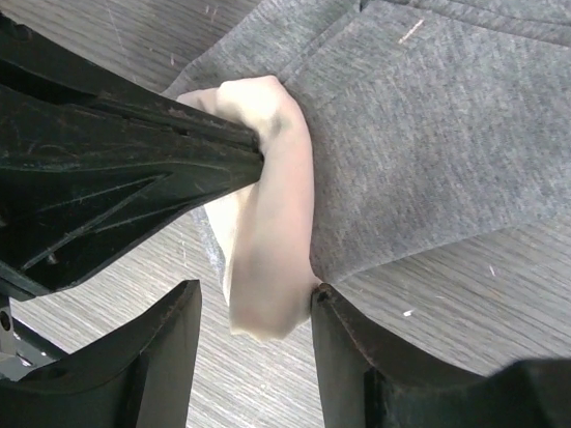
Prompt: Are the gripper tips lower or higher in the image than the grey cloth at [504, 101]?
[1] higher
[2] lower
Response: [2]

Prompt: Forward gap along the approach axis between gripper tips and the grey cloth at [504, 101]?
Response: 2.2 centimeters

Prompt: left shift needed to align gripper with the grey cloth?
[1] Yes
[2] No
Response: [2]

